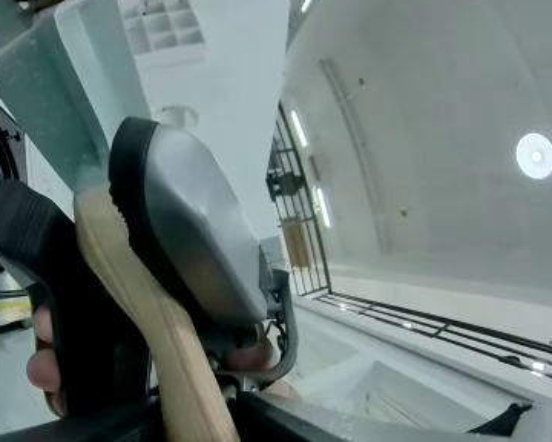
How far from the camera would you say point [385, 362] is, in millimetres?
1990 millimetres
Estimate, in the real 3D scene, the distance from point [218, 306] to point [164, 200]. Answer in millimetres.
51 millimetres
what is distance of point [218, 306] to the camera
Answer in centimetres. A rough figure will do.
9 centimetres
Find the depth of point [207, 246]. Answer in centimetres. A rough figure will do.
8 centimetres
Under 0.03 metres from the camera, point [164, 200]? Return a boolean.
False
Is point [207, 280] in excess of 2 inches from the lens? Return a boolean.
True
